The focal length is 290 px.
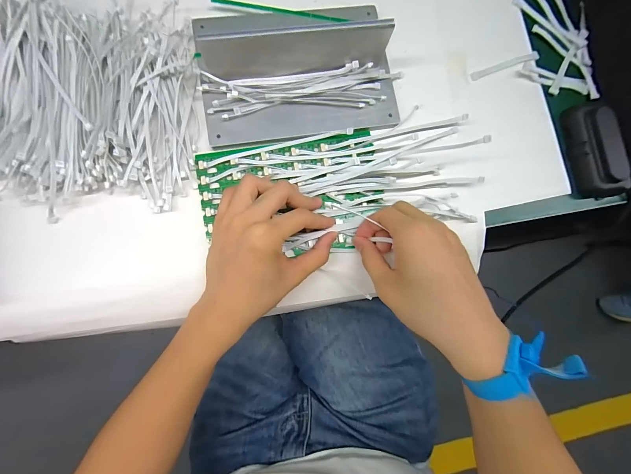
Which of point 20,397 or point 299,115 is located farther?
point 20,397

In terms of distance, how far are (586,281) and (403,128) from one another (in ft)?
4.15

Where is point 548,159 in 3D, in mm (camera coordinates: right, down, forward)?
(261, -87, 322)

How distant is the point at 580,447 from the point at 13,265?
1.79 m

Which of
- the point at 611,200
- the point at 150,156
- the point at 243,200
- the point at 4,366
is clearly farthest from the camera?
the point at 4,366

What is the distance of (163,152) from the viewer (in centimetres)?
28.5

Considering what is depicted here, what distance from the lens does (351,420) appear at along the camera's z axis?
1.246 ft

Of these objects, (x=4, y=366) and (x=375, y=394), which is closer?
(x=375, y=394)

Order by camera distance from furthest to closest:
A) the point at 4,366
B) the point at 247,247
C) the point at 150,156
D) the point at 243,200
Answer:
1. the point at 4,366
2. the point at 150,156
3. the point at 243,200
4. the point at 247,247

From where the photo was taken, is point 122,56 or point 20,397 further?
point 20,397

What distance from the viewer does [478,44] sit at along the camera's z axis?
32.8 centimetres

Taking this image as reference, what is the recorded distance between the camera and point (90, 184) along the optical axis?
267 mm

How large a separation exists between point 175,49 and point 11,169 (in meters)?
0.19

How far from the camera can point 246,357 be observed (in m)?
0.41

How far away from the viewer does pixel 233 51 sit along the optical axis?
27.4 cm

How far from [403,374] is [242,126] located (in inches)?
13.93

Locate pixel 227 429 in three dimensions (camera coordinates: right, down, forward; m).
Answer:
(-0.119, 0.261, 0.389)

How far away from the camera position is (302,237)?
0.930ft

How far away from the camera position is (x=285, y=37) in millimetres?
278

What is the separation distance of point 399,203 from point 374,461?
0.32m

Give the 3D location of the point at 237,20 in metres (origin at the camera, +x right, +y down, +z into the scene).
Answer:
(-0.081, -0.224, 0.298)

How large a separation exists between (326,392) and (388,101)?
0.36m

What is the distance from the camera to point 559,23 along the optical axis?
338mm
